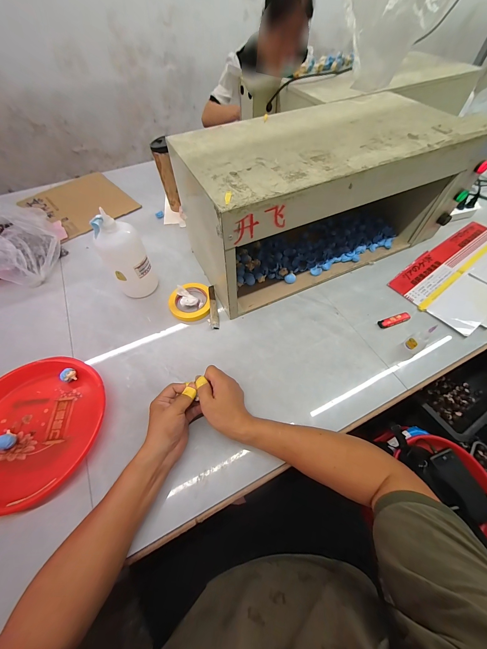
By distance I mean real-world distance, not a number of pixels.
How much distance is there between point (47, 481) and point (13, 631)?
160 millimetres

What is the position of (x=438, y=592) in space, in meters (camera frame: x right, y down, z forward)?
(0.163, 0.223, 0.204)

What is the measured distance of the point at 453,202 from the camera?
61.7 cm

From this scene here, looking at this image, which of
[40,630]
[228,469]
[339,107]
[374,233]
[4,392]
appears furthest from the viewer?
[374,233]

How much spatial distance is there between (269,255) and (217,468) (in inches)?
20.27

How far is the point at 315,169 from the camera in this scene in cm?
41.8

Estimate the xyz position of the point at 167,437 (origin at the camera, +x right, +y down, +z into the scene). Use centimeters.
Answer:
(-11.8, 17.5, 37.9)

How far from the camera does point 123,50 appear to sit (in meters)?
1.418

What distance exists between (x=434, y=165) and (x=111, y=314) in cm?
77.0

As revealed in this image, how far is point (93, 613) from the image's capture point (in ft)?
0.998

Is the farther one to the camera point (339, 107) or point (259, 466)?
point (339, 107)

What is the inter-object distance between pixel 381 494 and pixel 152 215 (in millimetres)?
898

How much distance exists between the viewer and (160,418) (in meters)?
0.390

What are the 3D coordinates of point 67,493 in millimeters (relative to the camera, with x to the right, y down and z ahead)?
(-288, 277, 402)

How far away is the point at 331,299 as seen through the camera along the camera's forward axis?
0.614 meters

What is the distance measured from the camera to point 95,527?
324 millimetres

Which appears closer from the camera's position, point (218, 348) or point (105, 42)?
point (218, 348)

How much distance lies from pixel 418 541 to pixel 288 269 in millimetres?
530

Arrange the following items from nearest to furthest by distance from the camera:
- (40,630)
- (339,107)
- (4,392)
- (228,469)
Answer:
(40,630) → (228,469) → (4,392) → (339,107)

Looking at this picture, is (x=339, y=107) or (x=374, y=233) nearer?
(x=339, y=107)

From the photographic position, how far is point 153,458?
0.370m

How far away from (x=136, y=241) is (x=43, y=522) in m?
0.521

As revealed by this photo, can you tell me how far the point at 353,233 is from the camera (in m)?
0.714
